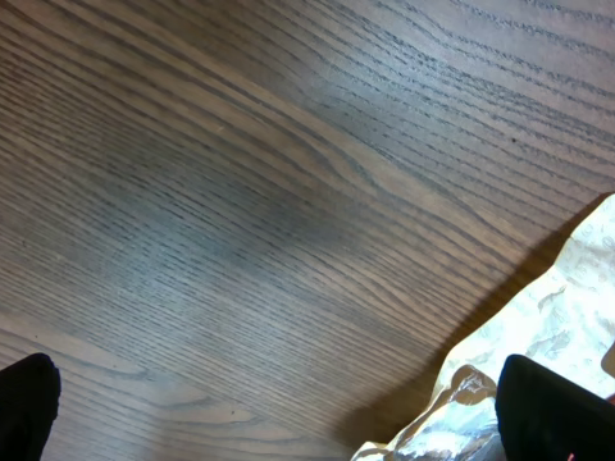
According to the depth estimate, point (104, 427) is 24.3 centimetres from the camera.
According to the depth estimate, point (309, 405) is 23.9 centimetres from the camera.
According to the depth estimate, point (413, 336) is 22.1 centimetres from the camera.
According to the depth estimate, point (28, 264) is 19.7 centimetres from the camera.
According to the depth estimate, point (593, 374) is 19.8 centimetres from the camera.
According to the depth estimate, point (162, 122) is 17.3 centimetres from the camera.
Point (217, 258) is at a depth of 19.9 centimetres.
